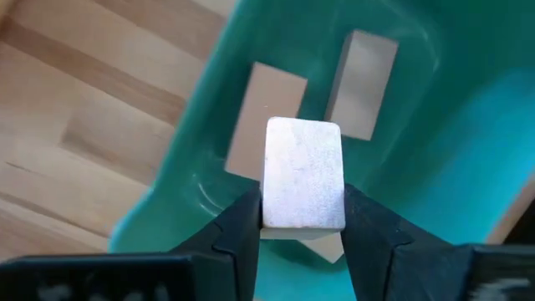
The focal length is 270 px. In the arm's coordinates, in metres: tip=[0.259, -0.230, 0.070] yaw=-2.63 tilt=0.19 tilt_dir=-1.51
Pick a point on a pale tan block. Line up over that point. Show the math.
Pale tan block: at (303, 171)
Where the gripper would land: (298, 197)
Error right in the picture ≈ 0.001 m
Error up in the picture ≈ 0.012 m
Picture right, in the arm's axes = (cos(yaw), sin(yaw)) = (cos(-2.63), sin(-2.63)) = (-0.872, -0.490)
Picture up, in the arm's axes = (-sin(yaw), cos(yaw)) = (0.490, -0.872)
Move = error right × picture right + error up × picture up = 0.001 × (-0.872, -0.490) + 0.012 × (0.490, -0.872) = (0.005, -0.011) m
Target = tip + move = (0.259, -0.230) + (0.005, -0.011) = (0.264, -0.241) m
Length of the move = √(0.005² + (-0.011)²) = 0.012 m
Lined up to begin with (within 0.02 m)? 0.012 < 0.02, so yes
